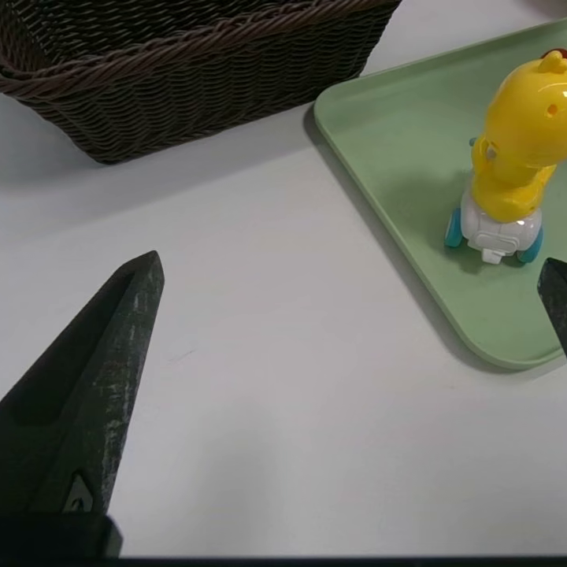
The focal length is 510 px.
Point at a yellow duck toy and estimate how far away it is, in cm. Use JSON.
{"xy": [540, 107], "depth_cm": 24.2}
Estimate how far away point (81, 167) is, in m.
0.381
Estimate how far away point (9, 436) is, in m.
0.070
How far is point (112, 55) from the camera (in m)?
0.290
